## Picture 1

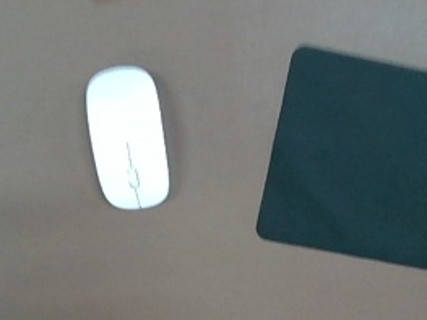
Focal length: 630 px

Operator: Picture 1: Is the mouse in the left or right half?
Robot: Left
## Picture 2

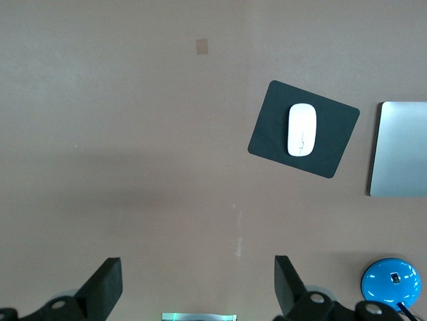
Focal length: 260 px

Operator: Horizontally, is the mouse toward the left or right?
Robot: Right
